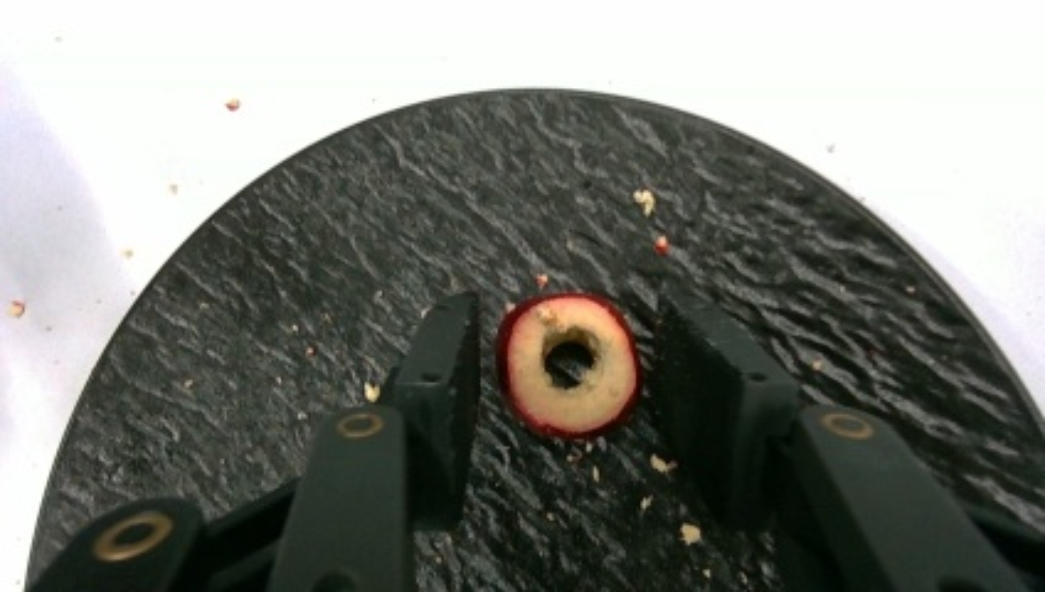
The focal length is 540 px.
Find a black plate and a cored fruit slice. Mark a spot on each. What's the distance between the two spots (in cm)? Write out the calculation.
Black plate: pixel (467, 193), depth: about 12.8 cm
Cored fruit slice: pixel (575, 408), depth: about 10.1 cm
Difference across the image: about 5.1 cm
Depth difference = 12.8 - 10.1 = 2.7 cm
Total distance = sqrt(difference across the image^2 + depth difference^2) = sqrt(5.1^2 + 2.7^2) = 5.8 cm
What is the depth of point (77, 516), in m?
0.124
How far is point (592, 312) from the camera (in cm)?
10.3
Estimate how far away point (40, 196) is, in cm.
17.6
